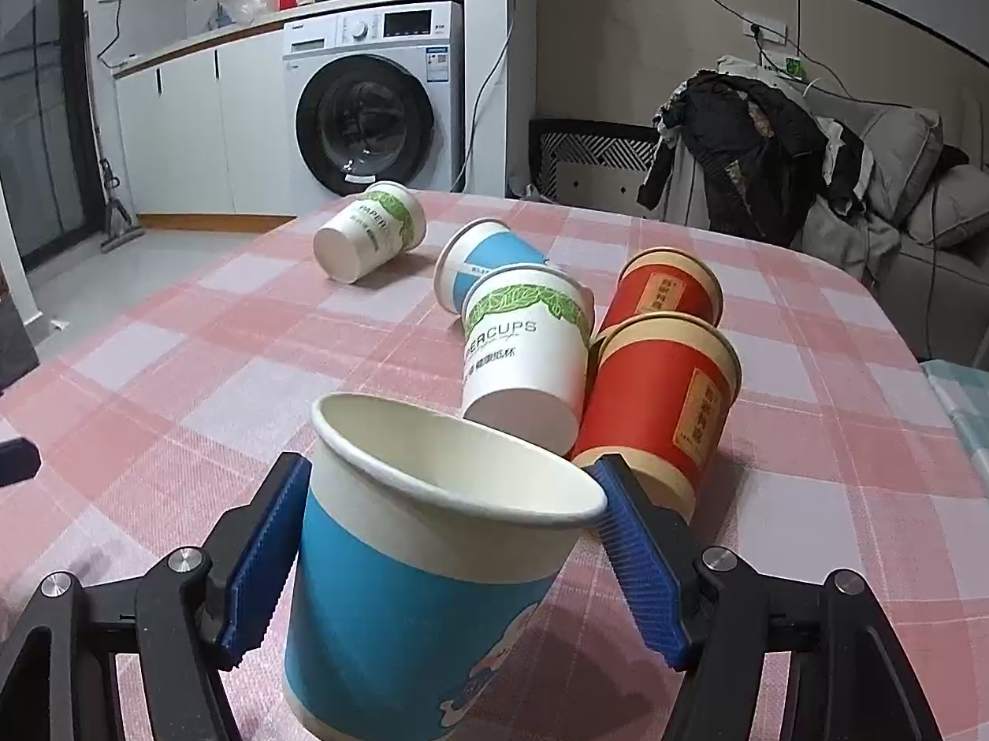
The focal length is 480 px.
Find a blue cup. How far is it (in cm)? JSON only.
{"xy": [483, 248], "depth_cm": 29.8}
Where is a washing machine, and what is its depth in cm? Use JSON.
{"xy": [373, 80], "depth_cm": 132.3}
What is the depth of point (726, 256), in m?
0.47
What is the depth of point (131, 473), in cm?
21.5
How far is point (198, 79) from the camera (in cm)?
158.6
